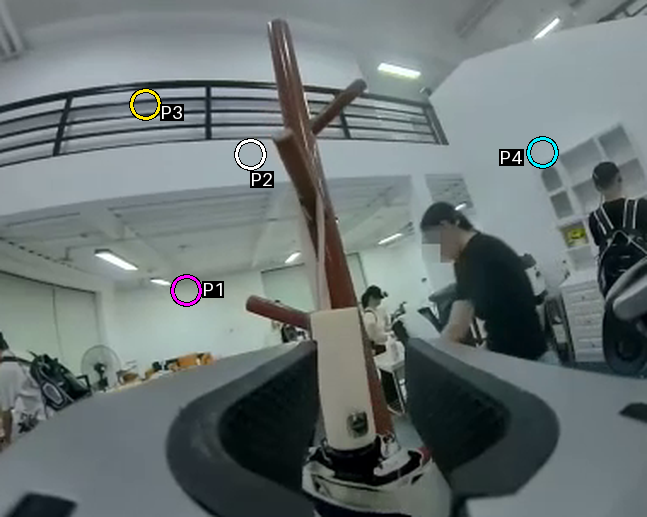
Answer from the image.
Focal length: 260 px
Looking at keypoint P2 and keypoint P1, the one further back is keypoint P1.
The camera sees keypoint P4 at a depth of 1.9 meters.
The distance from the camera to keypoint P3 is 2.1 meters.
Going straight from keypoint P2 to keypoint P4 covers 2.9 meters.
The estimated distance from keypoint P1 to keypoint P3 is 5.6 meters.
